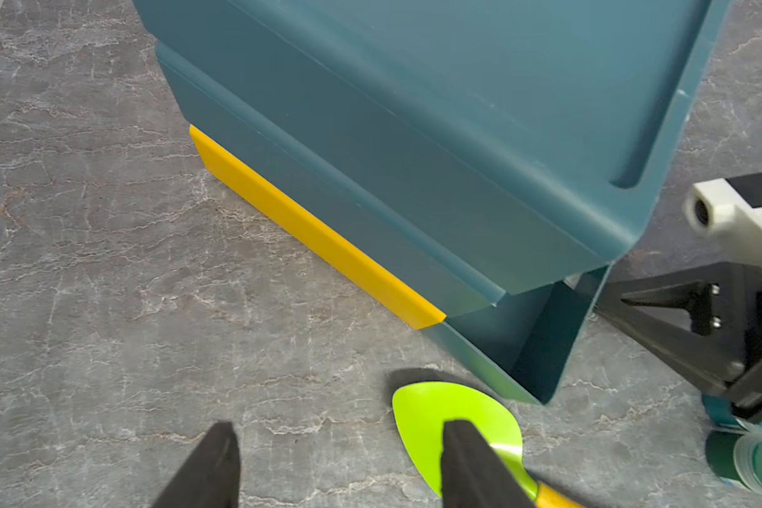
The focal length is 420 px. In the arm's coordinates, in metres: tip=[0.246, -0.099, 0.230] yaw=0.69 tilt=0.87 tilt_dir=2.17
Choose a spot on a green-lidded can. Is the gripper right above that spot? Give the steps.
Green-lidded can: at (750, 461)
Spot straight below the gripper: (298, 407)
Offset right in the image ≈ 0.303 m
Offset up in the image ≈ -0.031 m
Image right, in the arm's axes = (cos(yaw), sin(yaw)) = (cos(0.69), sin(0.69)) = (0.771, 0.637)
Image up, in the arm's axes = (-sin(yaw), cos(yaw)) = (-0.637, 0.771)
Move = offset right × image right + offset up × image up = 0.303 × (0.771, 0.637) + (-0.031) × (-0.637, 0.771) = (0.253, 0.169) m
Target = tip + move = (0.246, -0.099) + (0.253, 0.169) = (0.499, 0.070) m
Distance to move = √(0.253² + 0.169²) = 0.304 m
Lined up (within 0.02 m)? 0.304 ≥ 0.02, so no
